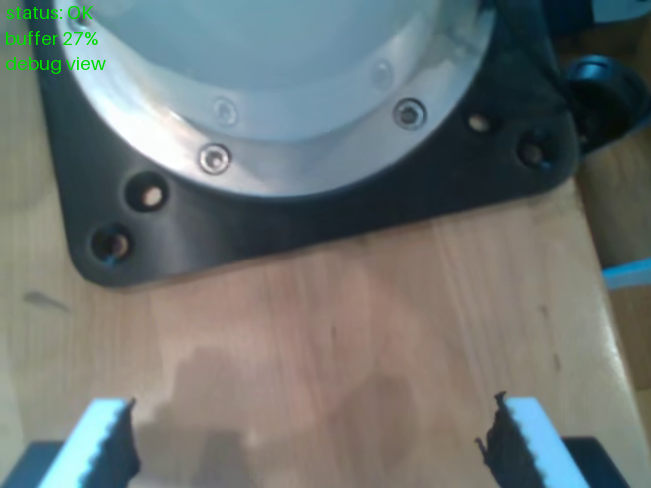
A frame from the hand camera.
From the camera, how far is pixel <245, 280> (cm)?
~17.5 cm.
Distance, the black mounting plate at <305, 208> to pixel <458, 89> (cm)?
~5.0 cm.
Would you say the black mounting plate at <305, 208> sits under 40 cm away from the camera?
Yes.
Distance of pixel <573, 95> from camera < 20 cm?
Yes.
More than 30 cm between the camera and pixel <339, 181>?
No.
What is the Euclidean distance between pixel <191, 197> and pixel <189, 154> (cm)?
~1.4 cm.
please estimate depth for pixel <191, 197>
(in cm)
~17.1 cm.
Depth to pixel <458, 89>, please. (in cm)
~16.0 cm.
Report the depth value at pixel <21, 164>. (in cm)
~18.2 cm.
